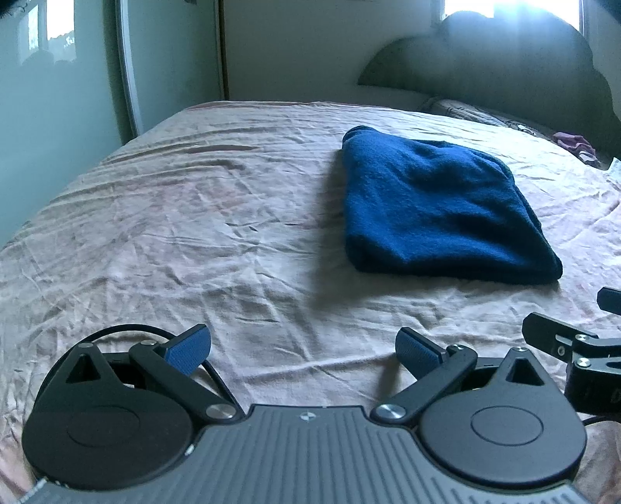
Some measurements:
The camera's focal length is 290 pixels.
> Is the point at (231, 247) nearer the camera than the point at (278, 153) is? Yes or no?
yes
> From where this photo was taken, how far away is the point at (357, 296), in cm? Just the number.
18.3
> Depth reading at the point at (490, 156), in cm? Just the number.
27.5
> How far is the point at (231, 247) to the point at (218, 339), in cm? Just the number.
8.7
> What's the depth to the point at (218, 339), in cm? Just the number.
15.9
> Next: the point at (191, 265) or the point at (308, 66), which is closer to the camera?
point at (191, 265)
